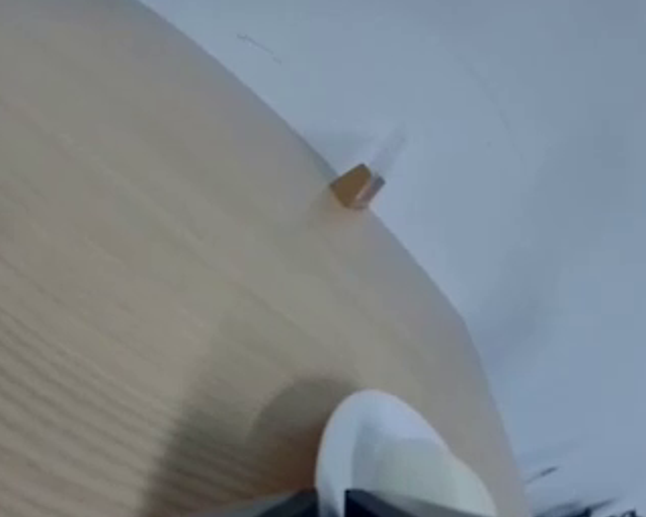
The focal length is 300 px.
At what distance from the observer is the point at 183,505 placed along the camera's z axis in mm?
71

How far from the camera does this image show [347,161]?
0.562 meters

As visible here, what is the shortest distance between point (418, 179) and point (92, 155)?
52.6 cm

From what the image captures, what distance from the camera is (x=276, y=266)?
0.211m

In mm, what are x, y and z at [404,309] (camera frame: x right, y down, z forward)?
(100, 60, 367)

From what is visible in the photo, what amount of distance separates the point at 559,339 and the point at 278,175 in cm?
87.5

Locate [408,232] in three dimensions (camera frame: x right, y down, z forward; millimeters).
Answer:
(171, -56, 622)

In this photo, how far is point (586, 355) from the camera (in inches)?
29.65

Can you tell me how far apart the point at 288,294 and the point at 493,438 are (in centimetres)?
36.3

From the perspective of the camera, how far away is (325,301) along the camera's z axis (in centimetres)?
23.0

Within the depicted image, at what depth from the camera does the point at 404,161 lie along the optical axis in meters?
0.560

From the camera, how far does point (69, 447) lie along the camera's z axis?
6.1cm

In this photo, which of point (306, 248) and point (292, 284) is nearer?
point (292, 284)

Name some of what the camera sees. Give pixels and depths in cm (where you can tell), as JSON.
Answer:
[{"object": "small brown block", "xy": [355, 185], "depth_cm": 45.1}, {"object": "plate", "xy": [395, 461]}]

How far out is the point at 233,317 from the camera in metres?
0.149

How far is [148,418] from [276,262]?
0.142 metres

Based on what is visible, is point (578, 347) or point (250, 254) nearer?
point (250, 254)
